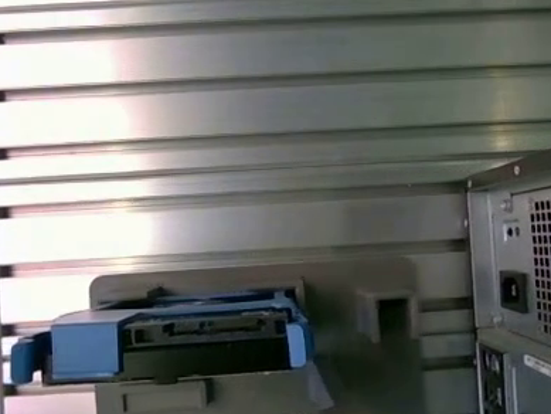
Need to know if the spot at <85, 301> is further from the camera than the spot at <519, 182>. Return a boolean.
true

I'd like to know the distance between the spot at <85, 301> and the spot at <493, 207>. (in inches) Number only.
11.0

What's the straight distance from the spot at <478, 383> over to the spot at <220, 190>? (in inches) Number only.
8.6

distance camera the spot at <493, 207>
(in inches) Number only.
14.4

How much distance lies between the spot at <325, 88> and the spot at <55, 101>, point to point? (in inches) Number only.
7.3

